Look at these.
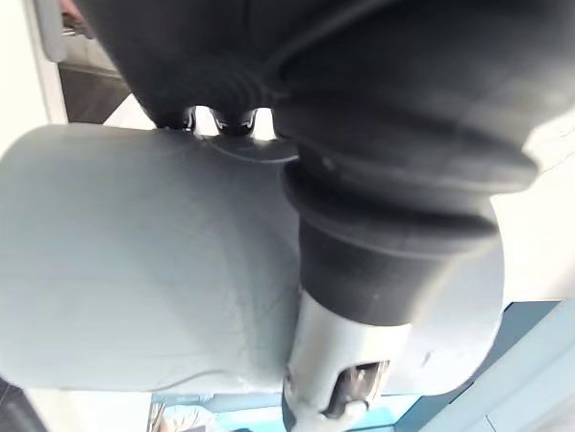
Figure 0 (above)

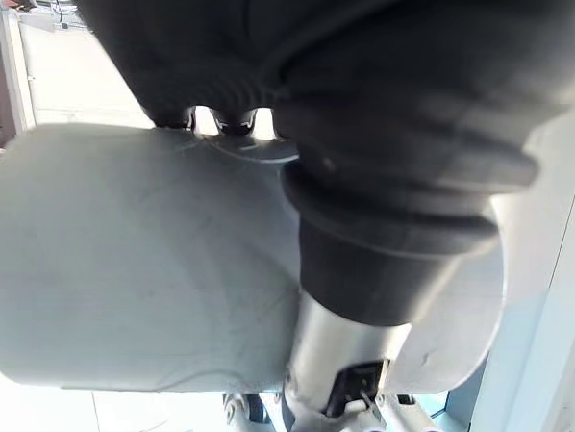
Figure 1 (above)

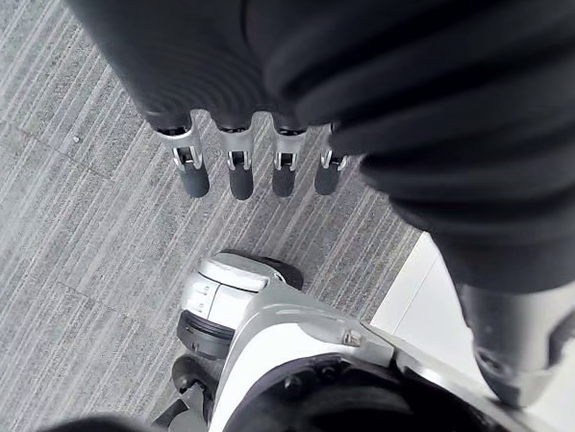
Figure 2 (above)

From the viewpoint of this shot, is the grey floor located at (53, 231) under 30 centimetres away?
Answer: no
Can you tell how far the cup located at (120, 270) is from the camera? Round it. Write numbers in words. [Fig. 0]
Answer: eight centimetres
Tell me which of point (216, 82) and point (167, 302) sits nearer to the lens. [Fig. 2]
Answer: point (216, 82)
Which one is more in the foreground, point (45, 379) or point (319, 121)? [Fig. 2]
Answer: point (319, 121)
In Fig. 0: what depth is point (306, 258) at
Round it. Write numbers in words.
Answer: seven centimetres
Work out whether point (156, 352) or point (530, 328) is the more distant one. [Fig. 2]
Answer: point (156, 352)
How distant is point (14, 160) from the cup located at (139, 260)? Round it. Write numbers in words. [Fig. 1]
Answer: four centimetres
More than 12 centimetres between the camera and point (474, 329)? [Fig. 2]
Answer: no
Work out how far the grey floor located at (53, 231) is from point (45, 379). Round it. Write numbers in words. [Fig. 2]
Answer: twenty-eight centimetres
